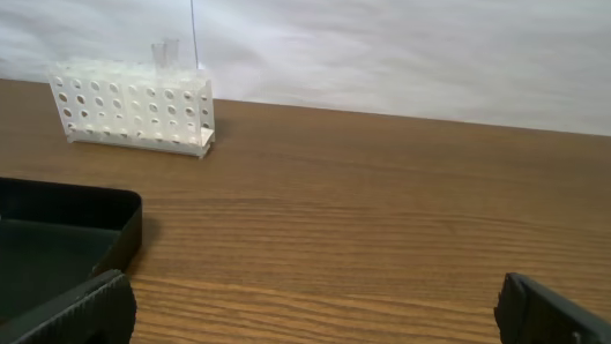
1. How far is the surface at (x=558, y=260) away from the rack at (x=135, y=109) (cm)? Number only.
48.3
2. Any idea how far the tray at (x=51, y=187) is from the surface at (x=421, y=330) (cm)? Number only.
33.3
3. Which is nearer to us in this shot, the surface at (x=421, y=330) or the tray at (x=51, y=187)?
surface at (x=421, y=330)
